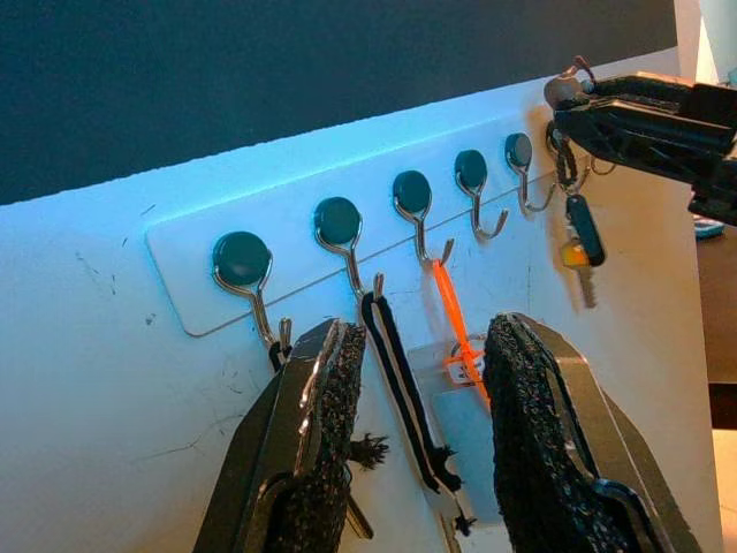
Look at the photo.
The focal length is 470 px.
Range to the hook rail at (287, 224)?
The camera is 15.5cm from the hook rail at (287, 224).
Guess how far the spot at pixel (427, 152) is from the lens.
I'd estimate 19.6cm.
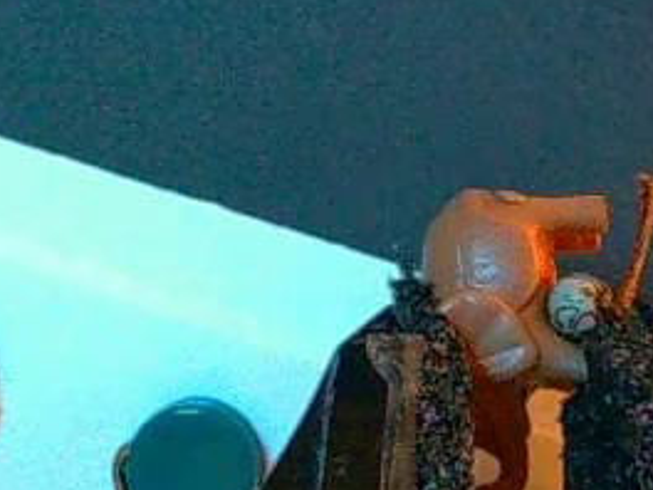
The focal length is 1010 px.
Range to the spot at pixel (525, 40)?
The camera is 14.1cm from the spot at pixel (525, 40).
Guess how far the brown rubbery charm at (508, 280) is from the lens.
I'd estimate 10.4cm.
